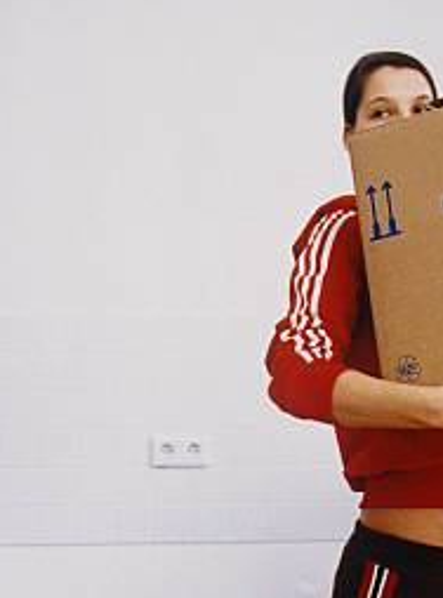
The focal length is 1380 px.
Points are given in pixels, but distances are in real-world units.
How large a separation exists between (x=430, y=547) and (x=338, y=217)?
414 millimetres

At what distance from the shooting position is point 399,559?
1.65 metres

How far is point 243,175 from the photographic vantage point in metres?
3.36

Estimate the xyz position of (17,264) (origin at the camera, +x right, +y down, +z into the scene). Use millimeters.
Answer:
(-478, -80, 3249)

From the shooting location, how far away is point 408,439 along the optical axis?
1.68 m

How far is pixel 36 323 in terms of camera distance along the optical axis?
3240mm

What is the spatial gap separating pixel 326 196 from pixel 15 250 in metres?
0.76

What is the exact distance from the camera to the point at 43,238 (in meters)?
3.27

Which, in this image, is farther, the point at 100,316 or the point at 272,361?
the point at 100,316

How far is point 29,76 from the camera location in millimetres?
3310

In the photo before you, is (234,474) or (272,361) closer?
(272,361)

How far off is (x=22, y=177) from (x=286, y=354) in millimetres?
1739

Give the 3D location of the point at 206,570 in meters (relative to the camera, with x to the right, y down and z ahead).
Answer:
(-0.04, 0.64, 3.22)

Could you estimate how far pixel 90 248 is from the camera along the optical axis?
3.28 m

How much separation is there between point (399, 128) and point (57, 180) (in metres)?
1.83

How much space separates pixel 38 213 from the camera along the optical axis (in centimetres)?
327

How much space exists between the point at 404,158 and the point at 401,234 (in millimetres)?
82

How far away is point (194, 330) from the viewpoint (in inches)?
130

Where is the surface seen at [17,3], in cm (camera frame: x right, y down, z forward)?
(-48, -69, 332)

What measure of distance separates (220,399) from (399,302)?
5.74 feet
